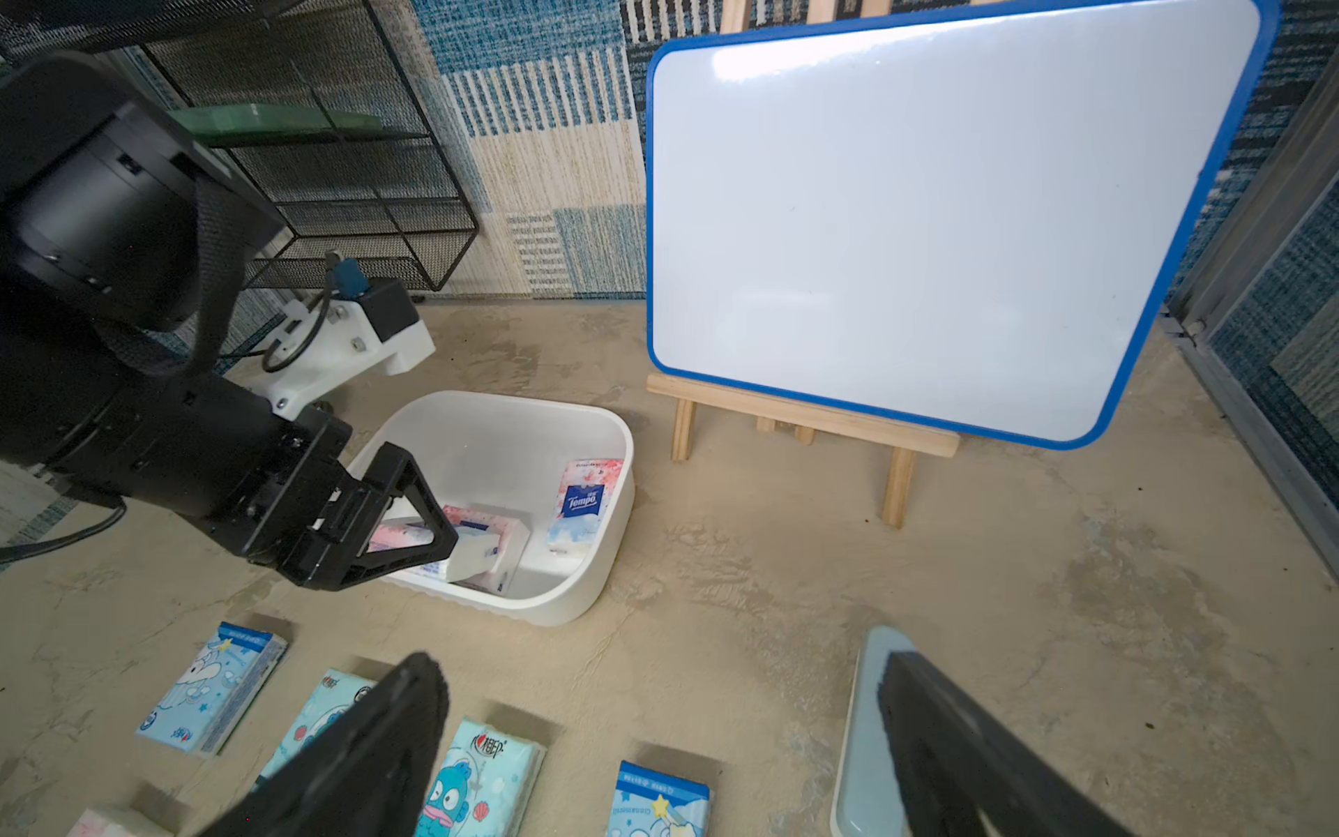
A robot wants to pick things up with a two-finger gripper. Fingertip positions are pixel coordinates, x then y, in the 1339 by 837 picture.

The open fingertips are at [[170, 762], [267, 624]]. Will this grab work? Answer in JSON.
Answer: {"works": true}

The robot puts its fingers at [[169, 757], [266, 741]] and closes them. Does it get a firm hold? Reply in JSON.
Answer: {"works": false, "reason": "finger_hits_object"}

